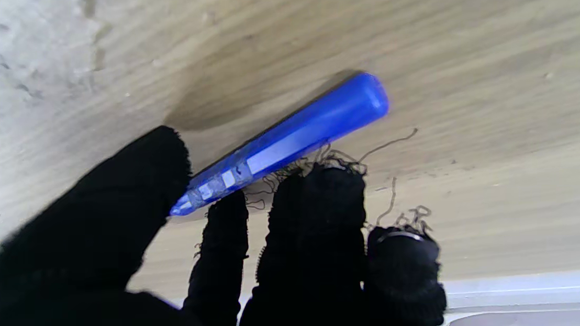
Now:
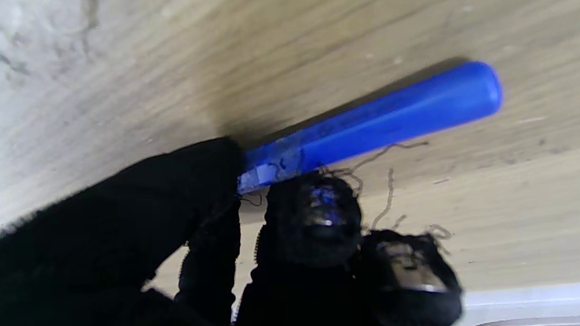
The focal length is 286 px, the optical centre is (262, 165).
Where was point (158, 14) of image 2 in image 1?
[150, 64]
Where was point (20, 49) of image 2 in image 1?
[38, 81]
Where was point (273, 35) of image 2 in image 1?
[237, 81]
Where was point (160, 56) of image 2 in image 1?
[151, 91]
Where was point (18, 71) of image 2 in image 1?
[34, 96]
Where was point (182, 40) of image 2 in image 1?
[168, 81]
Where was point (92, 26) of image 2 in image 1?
[98, 69]
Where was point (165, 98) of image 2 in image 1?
[154, 119]
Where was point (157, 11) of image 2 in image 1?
[149, 62]
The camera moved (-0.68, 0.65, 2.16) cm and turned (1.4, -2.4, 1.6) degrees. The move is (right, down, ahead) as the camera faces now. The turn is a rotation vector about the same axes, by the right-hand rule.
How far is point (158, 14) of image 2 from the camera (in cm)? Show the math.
Match in image 1: (150, 64)
Lens distortion: small
Without the rotation = (150, 64) rotated by (-1.4, 2.4, -1.6) degrees = (162, 76)
Disparity in y = 76 - 14 = 62 px
Pixels from centre = 76 - 165 = -89 px
Depth = (focal length * move down - pixels from centre * move ahead) / disparity = (286 * 0.65 - (-89) * 2.16) / 62 = (185.9 - (-192.24)) / 62 = 378.14 / 62 = 6.1 cm
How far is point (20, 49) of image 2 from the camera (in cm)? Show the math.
Match in image 1: (38, 81)
Lens distortion: small
Without the rotation = (38, 81) rotated by (-1.4, 2.4, -1.6) degrees = (56, 97)
Disparity in y = 97 - 49 = 48 px
Pixels from centre = 97 - 165 = -68 px
Depth = (focal length * move down - pixels from centre * move ahead) / disparity = (286 * 0.65 - (-68) * 2.16) / 48 = (185.9 - (-146.88)) / 48 = 332.78 / 48 = 6.9 cm
